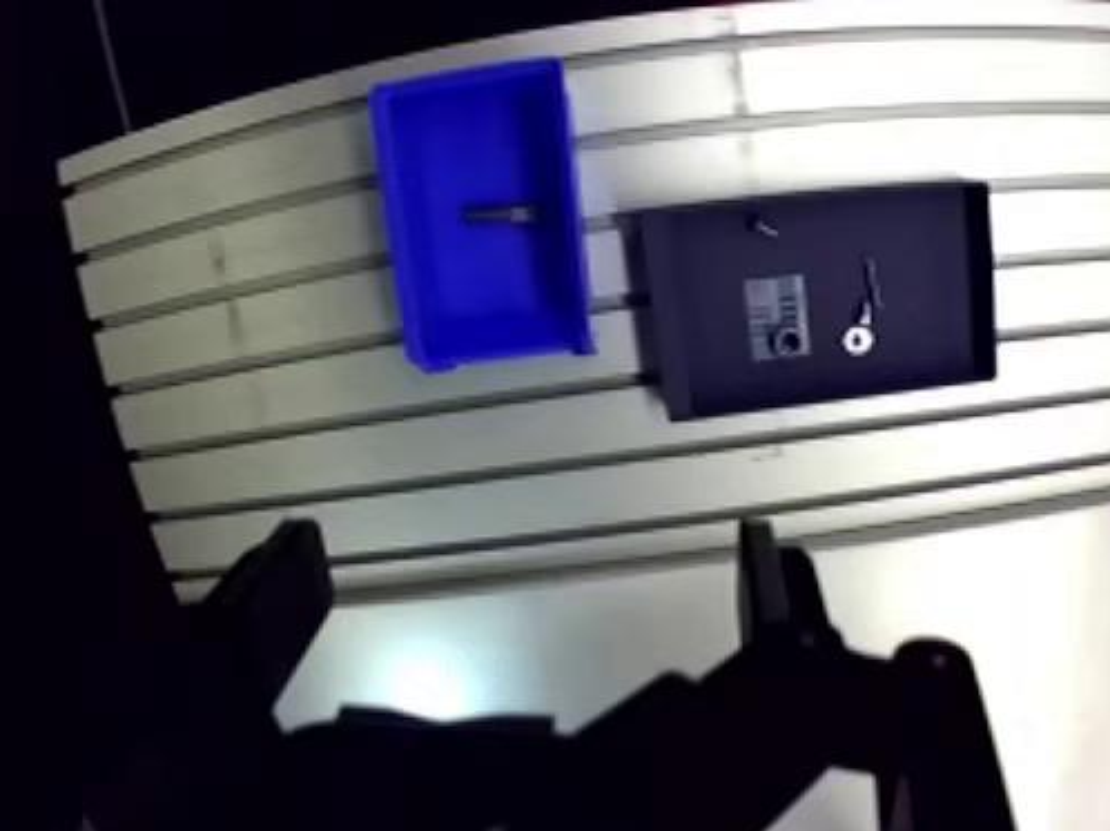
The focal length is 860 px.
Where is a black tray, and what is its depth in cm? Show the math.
Pixel: (723, 255)
Edges: (805, 194), (828, 400)
Apparent span = √((828 − 805)² + (400 − 194)²) = 207 px
Physical span ≈ 13.0 cm
Depth = focal length × physical span / apparent span = 860 × 13.0 / 207 = 54.0 cm
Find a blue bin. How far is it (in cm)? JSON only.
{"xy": [473, 132], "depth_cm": 47.5}
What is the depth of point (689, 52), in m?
0.471
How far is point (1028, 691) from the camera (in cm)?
62.2
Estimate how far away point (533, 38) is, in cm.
46.2
